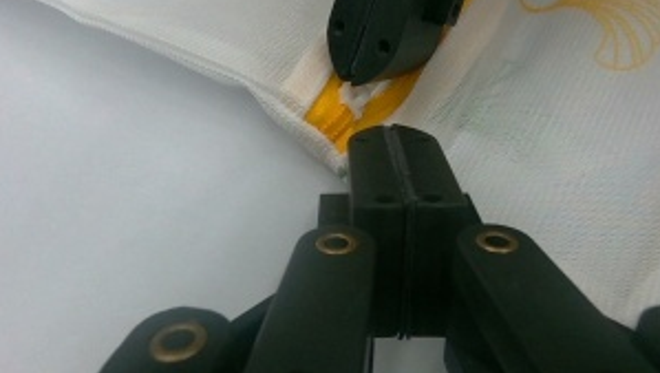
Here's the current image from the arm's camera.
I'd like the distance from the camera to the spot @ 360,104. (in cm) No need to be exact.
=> The camera is 12cm from the spot @ 360,104.
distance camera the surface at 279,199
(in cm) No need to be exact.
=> I'd estimate 12cm.
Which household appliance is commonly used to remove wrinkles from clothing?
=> A clothes iron.
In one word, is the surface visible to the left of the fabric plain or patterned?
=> Plain.
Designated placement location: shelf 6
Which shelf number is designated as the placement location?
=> The designated placement location is shelf number 6.
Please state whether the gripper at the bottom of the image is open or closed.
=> It appears closed.
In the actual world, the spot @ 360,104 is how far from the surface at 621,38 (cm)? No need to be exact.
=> My estimate is 7cm.
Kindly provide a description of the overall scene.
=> A whitish piece of fabric with yellow printed line work lies on a pale surface, and a bright yellow strip is visible near one of its corners. A black jointed gripper extends from the bottom of the image towards that corner. A second black gripper-like object is positioned over the yellow strip at the top.
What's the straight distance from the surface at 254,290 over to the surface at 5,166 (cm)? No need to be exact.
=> About 8cm, straight-line.
